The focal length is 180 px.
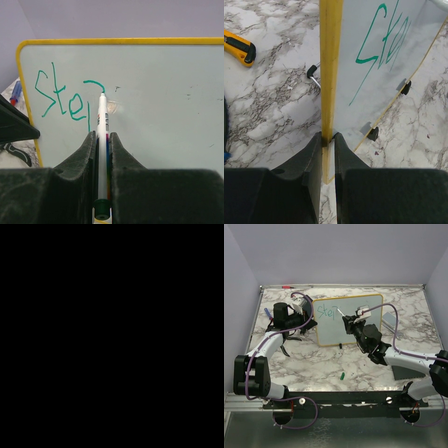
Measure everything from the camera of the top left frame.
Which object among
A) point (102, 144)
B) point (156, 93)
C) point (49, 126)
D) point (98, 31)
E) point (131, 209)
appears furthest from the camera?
point (98, 31)

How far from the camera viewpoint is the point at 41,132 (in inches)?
10.38

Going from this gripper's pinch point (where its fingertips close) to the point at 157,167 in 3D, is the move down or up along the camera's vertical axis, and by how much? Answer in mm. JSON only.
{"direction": "down", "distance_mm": 43}

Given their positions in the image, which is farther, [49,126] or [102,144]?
[49,126]

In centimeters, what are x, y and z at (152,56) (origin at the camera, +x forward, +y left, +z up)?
(16.4, -3.7, 5.0)

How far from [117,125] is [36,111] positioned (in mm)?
119

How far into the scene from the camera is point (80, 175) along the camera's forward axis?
2.67 inches

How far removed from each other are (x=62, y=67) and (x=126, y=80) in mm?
76

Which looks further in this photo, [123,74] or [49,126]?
[49,126]

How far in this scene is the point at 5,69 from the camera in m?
0.67

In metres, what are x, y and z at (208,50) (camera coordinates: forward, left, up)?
(0.146, -0.078, 0.049)

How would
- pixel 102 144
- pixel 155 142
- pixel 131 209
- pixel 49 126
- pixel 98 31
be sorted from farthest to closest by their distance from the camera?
pixel 98 31
pixel 49 126
pixel 155 142
pixel 102 144
pixel 131 209

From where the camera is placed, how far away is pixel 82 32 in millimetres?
647

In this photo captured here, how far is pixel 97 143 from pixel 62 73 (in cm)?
11.2

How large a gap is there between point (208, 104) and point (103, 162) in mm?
110

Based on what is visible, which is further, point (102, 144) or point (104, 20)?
point (104, 20)

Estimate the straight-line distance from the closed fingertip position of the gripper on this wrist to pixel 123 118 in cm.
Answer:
5.6

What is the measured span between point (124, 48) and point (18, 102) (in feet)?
1.65

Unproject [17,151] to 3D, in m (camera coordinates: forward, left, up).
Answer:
(0.436, 0.228, -0.096)

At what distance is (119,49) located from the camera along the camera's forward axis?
0.17 metres

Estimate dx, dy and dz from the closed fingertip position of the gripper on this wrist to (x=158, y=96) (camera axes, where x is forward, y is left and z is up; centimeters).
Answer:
(2.6, -5.0, 3.6)

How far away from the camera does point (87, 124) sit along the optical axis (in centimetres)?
22.4

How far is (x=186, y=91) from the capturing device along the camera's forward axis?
0.16 metres

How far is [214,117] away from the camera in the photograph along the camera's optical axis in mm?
163

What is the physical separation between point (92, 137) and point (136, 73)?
7.8 cm

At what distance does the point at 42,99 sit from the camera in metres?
0.24

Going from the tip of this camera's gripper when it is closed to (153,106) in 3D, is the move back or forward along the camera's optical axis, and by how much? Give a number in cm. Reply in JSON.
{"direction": "forward", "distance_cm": 3.2}
